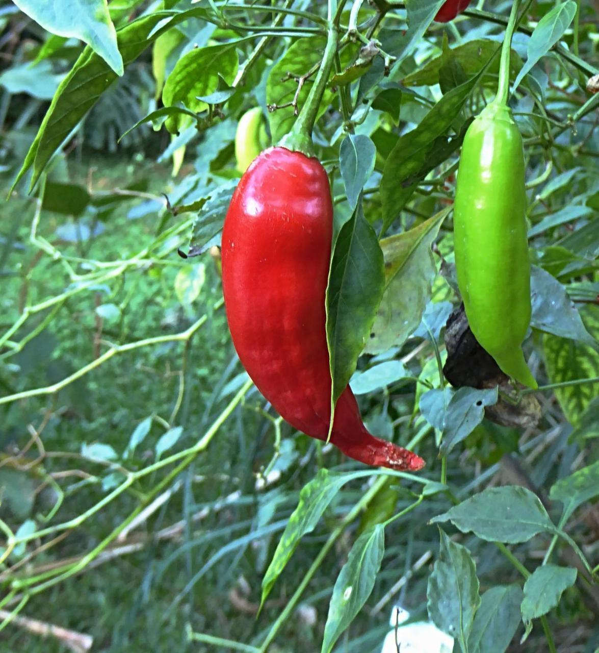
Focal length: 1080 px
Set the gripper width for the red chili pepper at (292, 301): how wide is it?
~0.033 meters
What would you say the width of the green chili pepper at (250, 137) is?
~0.018 meters
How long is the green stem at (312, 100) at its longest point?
~0.049 meters
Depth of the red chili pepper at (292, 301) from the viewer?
~0.353 meters
